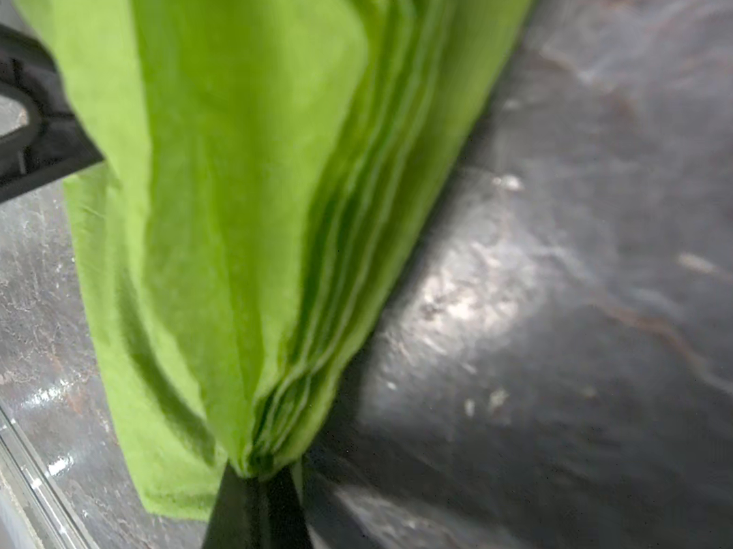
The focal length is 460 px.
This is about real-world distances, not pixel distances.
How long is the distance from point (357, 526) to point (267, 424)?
2.7 centimetres

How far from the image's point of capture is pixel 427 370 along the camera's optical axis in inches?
2.90

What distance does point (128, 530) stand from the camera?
162 mm

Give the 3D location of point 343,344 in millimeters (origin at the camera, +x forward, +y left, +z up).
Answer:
(76, 4, -10)

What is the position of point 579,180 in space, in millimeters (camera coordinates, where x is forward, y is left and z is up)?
(56, -22, 10)

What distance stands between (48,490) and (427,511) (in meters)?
0.230

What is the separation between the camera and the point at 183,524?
134 millimetres

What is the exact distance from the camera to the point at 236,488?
3.21 inches

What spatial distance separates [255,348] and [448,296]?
0.103 feet

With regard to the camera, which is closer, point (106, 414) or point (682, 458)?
point (682, 458)

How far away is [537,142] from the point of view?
57 millimetres

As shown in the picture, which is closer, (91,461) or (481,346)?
(481,346)

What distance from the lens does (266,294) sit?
72mm

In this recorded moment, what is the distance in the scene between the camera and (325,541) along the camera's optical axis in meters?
0.099

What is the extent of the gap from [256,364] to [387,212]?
33 mm

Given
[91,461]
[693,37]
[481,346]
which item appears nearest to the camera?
[693,37]

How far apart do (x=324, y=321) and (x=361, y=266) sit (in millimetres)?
11

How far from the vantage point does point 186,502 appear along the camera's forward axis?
4.45 inches

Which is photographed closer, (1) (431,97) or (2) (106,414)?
(1) (431,97)

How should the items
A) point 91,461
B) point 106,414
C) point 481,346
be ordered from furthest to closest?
point 91,461 > point 106,414 > point 481,346

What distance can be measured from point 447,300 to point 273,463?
0.043 meters

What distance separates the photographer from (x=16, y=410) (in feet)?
0.717

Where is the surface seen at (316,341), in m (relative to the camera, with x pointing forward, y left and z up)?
(0.074, 0.009, -0.010)
